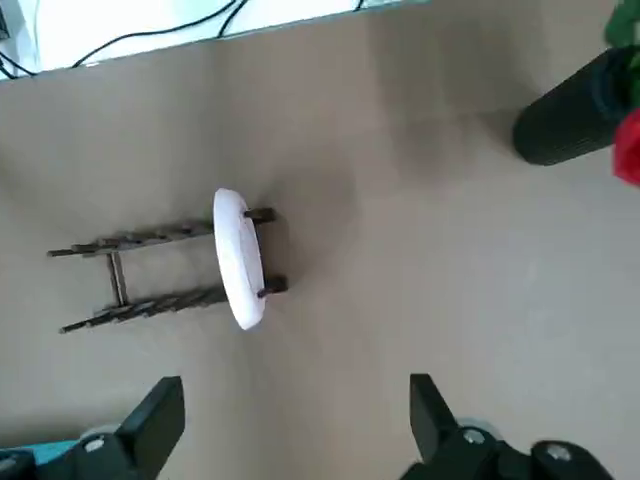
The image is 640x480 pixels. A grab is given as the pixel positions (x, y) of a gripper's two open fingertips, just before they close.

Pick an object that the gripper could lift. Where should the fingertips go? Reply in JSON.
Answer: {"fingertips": [[209, 262], [264, 253]]}

